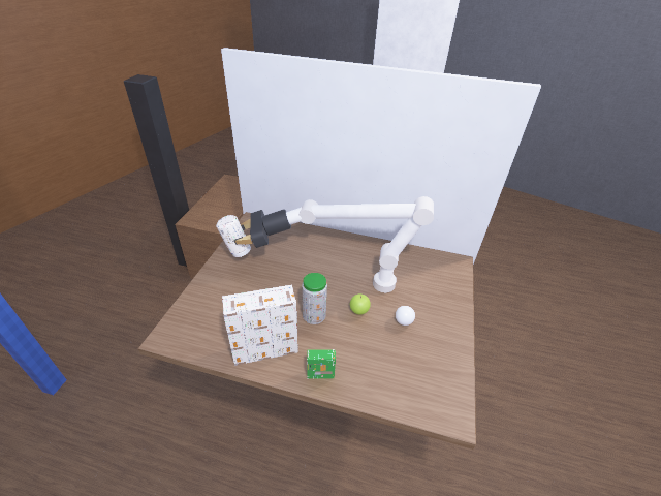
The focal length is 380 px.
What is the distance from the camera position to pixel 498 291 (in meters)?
2.269

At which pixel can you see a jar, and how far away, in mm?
(314, 298), 1030 mm

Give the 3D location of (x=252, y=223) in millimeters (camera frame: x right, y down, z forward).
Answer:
(-247, -77, 1207)

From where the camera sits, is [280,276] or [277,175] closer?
[280,276]

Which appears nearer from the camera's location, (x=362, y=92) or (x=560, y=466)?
(x=362, y=92)

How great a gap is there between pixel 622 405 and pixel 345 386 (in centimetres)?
156.3

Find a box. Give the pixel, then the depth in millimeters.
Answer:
(321,364), 935 millimeters

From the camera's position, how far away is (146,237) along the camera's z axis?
2533 mm

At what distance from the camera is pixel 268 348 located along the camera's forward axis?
98.9 cm

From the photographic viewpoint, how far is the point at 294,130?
4.089 feet

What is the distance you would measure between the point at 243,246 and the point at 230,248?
0.130 ft

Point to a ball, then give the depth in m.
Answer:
(405, 315), 1.084 m

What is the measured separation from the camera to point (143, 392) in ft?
5.613

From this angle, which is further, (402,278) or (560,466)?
(560,466)

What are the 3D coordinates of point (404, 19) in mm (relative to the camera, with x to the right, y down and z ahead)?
(394, -1221, 2034)

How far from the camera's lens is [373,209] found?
1.088 metres

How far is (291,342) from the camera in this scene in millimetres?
999

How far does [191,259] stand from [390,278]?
135.2cm

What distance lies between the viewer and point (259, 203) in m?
1.478

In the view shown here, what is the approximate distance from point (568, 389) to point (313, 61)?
5.981 ft
